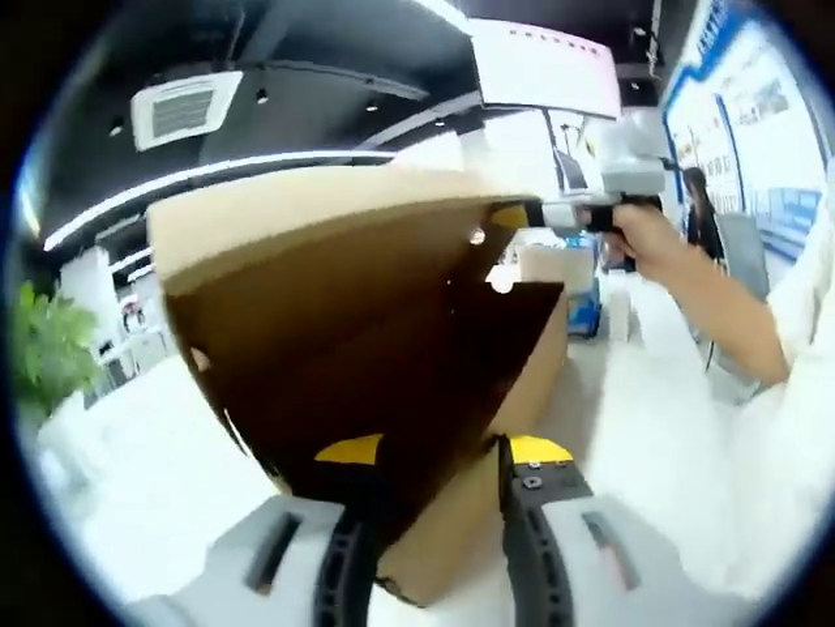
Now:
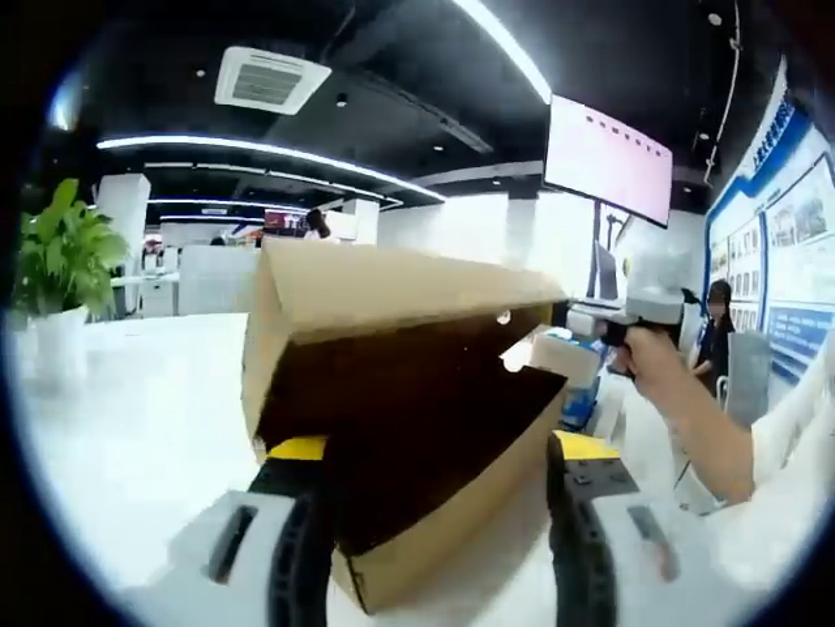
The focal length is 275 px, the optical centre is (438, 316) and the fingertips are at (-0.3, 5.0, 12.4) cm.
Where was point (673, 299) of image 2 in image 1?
[653, 166]
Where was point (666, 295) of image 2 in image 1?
[644, 163]
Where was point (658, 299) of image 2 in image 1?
[636, 168]
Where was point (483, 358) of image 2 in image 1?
[470, 288]
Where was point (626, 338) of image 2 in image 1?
[615, 221]
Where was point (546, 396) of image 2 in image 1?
[545, 309]
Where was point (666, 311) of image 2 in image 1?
[649, 179]
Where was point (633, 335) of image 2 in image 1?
[620, 214]
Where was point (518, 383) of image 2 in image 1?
[514, 303]
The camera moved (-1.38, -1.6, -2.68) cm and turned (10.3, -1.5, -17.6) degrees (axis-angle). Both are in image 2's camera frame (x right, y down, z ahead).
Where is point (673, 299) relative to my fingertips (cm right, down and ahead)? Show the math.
Match in image 1: (653, 166)
Lens distortion: too large to triangulate
Estimated depth ≈ 17.8 cm
Right of the camera ≈ 21.1 cm
Down from the camera ≈ -1.5 cm
From the fingertips = (right, down, depth) - fingertips = (21.1, -1.5, 17.8) - (-0.3, 5.0, 12.4) = (21.4, -6.5, 5.4) cm
Between the fingers? no
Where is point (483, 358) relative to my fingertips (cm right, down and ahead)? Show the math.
Match in image 1: (470, 288)
Lens distortion: small
With the camera's turn undone = (470, 288) rotated by (-10.3, 1.5, 17.6) degrees = (477, 349)
Shift in y = 349 - 358 = -9 px, too small to triangulate
Estimated depth ≈ 30.9 cm
Right of the camera = (x - centre x) × depth / focal length = (483 - 438) × 30.9 / 275 = 5.1 cm
Down from the camera = (y - centre y) × depth / focal length = (358 - 316) × 30.9 / 275 = 4.7 cm
From the fingertips = (right, down, depth) - fingertips = (5.1, 4.7, 30.9) - (-0.3, 5.0, 12.4) = (5.4, -0.3, 18.5) cm
Between the fingers? no
